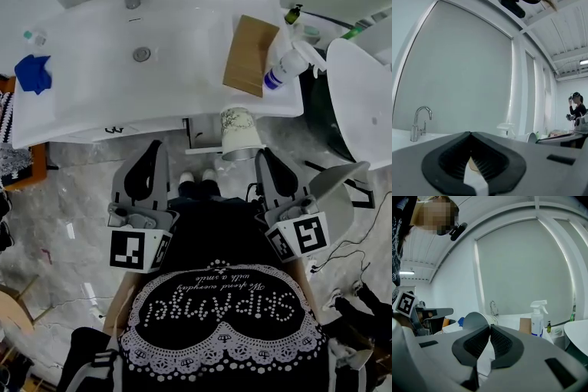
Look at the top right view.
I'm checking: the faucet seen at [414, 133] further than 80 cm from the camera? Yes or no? No.
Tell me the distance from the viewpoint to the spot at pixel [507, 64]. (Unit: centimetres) About 150.4 cm.
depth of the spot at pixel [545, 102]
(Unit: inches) About 112.0 in.
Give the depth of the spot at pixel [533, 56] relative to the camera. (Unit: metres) About 2.372 m.
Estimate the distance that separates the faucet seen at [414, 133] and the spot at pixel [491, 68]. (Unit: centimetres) About 119.3 cm.
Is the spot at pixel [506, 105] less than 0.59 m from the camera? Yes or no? No.
